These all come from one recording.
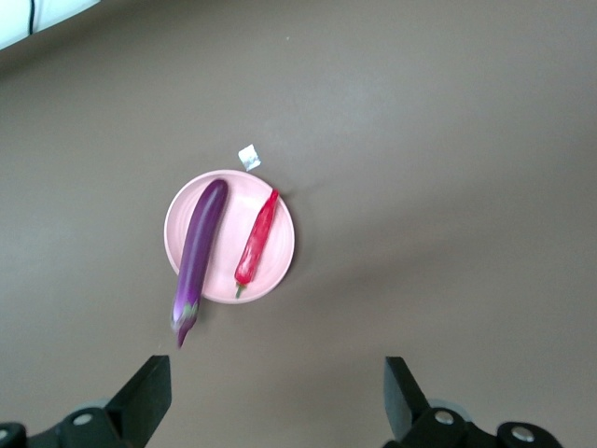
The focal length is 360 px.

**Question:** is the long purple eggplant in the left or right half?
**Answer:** left

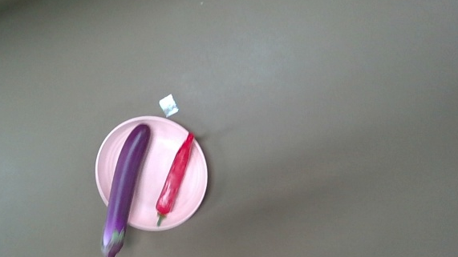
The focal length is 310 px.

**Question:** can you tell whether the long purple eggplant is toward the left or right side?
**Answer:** left

